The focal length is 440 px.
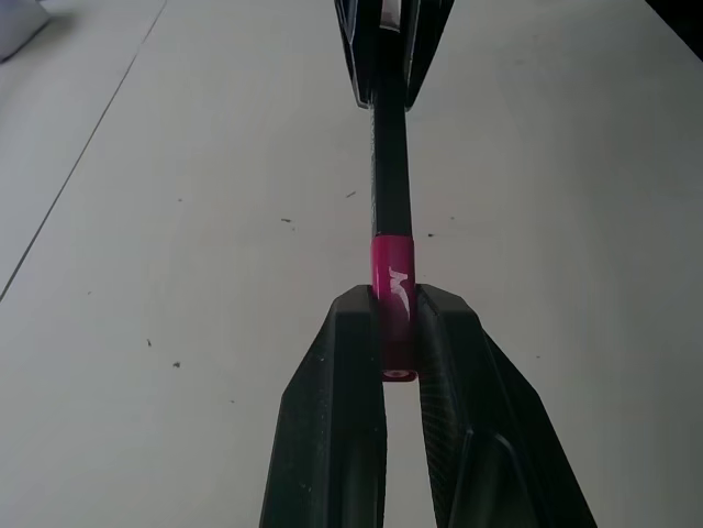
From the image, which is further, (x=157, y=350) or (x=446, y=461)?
(x=157, y=350)

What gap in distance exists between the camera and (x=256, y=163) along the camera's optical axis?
0.24m

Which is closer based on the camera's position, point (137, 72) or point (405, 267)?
point (405, 267)

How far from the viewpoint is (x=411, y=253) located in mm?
100

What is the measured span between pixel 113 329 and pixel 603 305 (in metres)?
0.20

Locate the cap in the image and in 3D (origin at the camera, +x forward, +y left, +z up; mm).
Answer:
(393, 282), at (96, -9, -4)

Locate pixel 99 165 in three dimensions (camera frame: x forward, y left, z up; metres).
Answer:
(0.277, 0.163, 0.064)

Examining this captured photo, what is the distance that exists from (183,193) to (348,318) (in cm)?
19.3

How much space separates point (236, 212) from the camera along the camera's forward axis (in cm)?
22.2

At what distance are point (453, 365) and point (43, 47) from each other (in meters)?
0.53

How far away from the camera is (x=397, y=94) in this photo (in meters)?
0.12

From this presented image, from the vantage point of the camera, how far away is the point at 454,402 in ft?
0.21

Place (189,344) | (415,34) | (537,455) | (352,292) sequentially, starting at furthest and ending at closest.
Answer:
(189,344) > (415,34) > (352,292) > (537,455)

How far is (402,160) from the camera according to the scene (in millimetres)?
112

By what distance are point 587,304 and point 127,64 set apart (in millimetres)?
387

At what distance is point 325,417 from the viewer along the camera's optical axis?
0.202 ft

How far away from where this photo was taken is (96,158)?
28.3cm

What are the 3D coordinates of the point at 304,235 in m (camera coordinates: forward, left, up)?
(0.204, 0.022, 0.014)
